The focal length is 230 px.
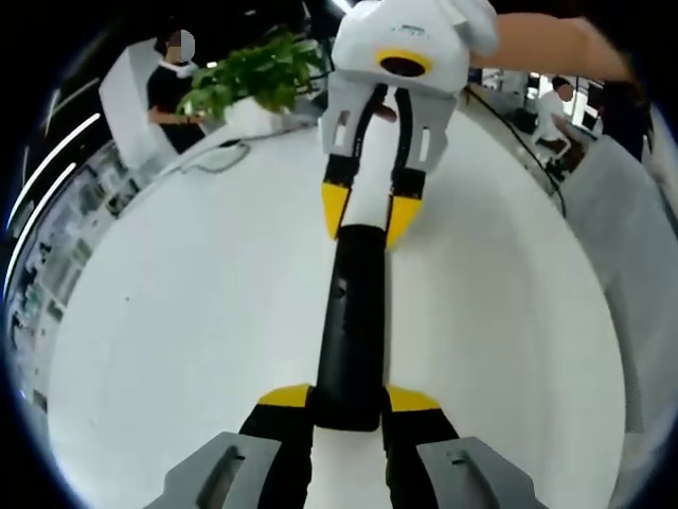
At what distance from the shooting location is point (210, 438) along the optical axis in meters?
0.107

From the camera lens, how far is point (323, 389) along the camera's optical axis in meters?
0.108

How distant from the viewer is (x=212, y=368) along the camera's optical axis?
14.2 cm

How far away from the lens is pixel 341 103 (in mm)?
122

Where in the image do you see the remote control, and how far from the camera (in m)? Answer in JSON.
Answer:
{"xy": [349, 318], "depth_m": 0.128}

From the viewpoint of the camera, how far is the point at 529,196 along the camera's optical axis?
0.742 feet

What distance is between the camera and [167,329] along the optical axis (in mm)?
168

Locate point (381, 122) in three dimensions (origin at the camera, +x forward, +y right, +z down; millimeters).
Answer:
(442, 75, -359)

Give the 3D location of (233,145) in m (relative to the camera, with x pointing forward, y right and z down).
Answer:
(0.506, -0.337, -0.369)

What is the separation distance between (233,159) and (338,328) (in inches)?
19.56

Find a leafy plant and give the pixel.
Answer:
(254, 74)

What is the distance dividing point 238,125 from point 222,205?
1.242 feet

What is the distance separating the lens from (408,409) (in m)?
0.080

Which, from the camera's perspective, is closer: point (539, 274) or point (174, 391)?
point (174, 391)

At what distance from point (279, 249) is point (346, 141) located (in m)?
0.121

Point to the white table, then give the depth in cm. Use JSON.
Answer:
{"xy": [191, 318], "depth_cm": 17.3}

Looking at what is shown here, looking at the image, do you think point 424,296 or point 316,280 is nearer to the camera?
point 424,296

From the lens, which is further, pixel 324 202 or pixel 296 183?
pixel 296 183

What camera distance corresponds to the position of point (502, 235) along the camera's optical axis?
18.9 cm

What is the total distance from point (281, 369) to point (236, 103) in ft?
1.957
